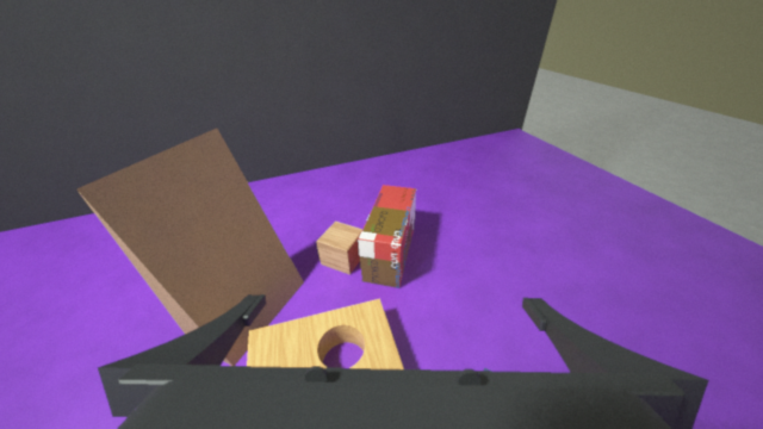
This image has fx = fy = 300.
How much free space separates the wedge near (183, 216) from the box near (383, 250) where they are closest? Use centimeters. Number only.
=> 7
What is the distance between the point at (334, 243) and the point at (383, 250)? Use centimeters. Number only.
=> 7
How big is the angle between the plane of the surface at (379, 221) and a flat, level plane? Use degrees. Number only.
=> 0
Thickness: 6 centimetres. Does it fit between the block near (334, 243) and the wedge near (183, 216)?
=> No.
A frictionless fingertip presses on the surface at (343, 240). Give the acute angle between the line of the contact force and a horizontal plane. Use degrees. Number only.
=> 90
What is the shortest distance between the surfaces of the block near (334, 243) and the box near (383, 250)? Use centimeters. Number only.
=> 1
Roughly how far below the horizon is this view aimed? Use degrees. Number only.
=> 37
